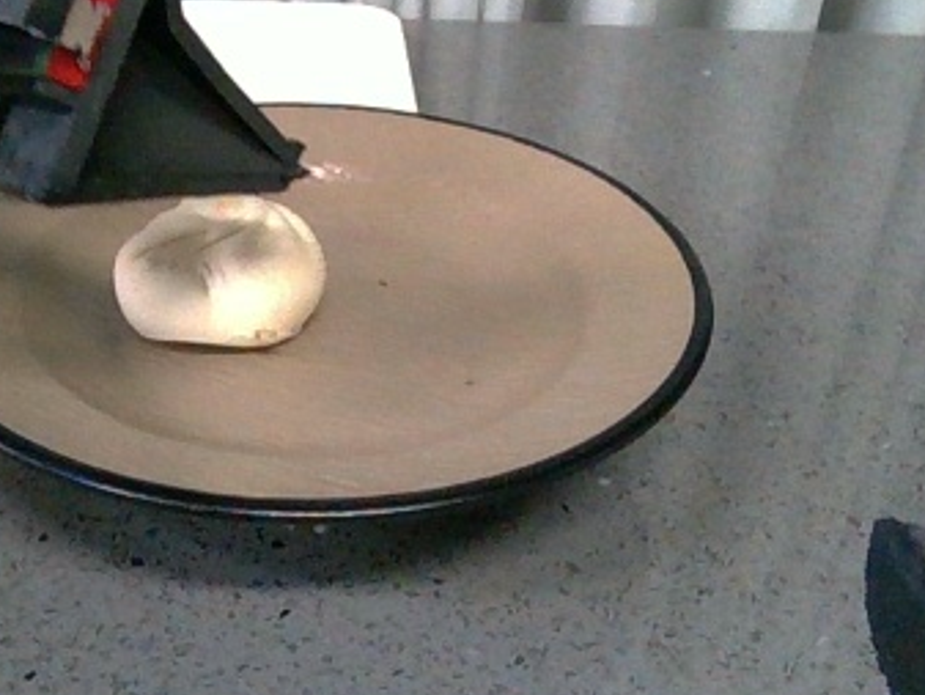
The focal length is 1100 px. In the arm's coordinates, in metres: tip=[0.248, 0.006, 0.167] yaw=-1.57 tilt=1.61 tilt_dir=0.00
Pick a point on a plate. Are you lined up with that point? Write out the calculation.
Plate: pixel (531, 322)
Where the gripper would land, going straight down: below the image
Gap right in the image ≈ 0.055 m
Gap up in the image ≈ 0.201 m
Image right, in the arm's axes = (cos(yaw), sin(yaw)) = (cos(-1.57), sin(-1.57)) = (0.001, -1.000)
Image up, in the arm's axes = (-sin(yaw), cos(yaw)) = (1.000, 0.001)
Move = gap right × image right + gap up × image up = 0.055 × (0.001, -1.000) + 0.201 × (1.000, 0.001) = (0.201, -0.055) m
Goal = tip + move = (0.248, 0.006) + (0.201, -0.055) = (0.449, -0.049) m
Length of the move = √(0.201² + (-0.055)²) = 0.208 m
Lined up (within 0.02 m)? 0.208 ≥ 0.02, so no
